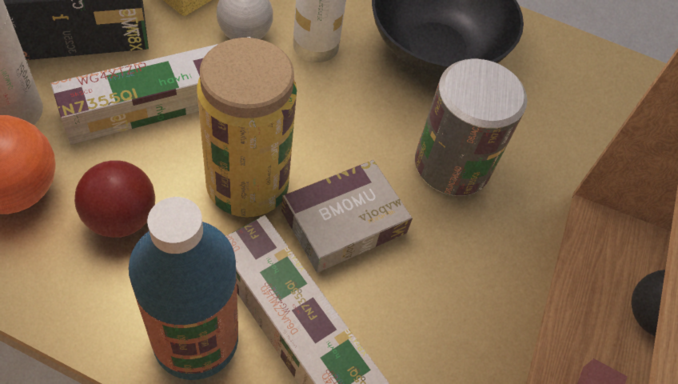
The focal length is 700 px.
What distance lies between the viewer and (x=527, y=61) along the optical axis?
2.471 ft

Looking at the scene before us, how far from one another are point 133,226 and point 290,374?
0.171m

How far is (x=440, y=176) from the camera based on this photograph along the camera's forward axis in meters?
0.627

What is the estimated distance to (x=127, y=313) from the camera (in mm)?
554

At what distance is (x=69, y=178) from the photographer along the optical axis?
61.5cm

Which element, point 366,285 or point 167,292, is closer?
point 167,292

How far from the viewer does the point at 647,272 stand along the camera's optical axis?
0.619 meters

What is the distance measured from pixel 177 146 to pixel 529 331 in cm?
35.0

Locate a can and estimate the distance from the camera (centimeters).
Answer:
[469, 126], 56.1 centimeters

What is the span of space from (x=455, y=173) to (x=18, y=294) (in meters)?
0.373

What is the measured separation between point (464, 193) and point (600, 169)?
12.0 cm

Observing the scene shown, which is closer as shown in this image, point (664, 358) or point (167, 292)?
point (664, 358)

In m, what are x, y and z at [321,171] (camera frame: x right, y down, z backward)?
(-0.017, -0.019, -0.647)

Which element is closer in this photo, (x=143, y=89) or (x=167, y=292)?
(x=167, y=292)

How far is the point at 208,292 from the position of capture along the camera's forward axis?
0.425 meters

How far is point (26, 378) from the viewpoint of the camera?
136.0 cm

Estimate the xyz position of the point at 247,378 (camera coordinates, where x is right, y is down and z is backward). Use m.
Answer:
(-0.070, 0.143, -0.537)

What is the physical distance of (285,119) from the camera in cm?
51.7

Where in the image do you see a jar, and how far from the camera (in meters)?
[246,125], 0.500 meters
